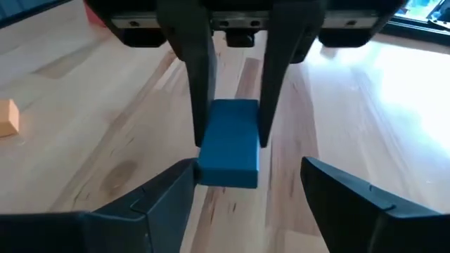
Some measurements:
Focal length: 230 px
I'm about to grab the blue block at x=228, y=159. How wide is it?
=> 0.028 m
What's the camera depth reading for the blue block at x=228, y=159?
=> 0.108 m
